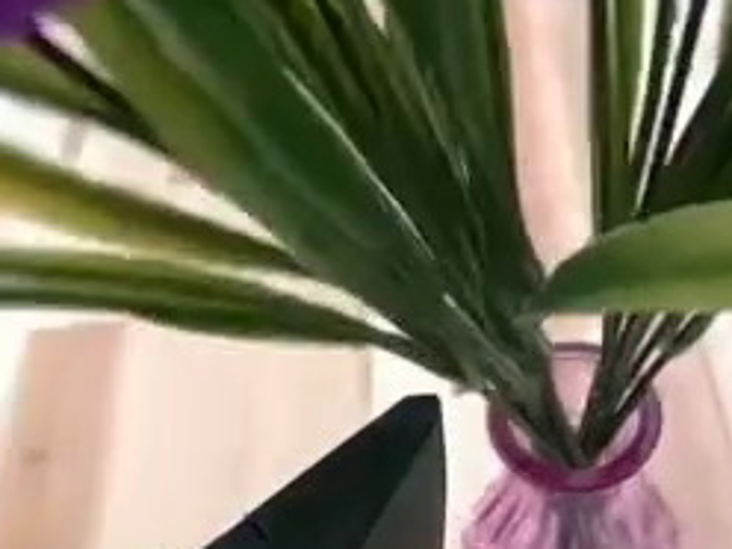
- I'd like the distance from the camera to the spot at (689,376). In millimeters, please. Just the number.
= 325
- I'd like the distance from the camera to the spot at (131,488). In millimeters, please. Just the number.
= 337
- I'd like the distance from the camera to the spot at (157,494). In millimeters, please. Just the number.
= 333
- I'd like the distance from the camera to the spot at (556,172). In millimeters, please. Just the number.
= 403
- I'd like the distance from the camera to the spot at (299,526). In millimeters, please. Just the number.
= 73
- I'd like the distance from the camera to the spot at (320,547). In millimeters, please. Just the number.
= 70
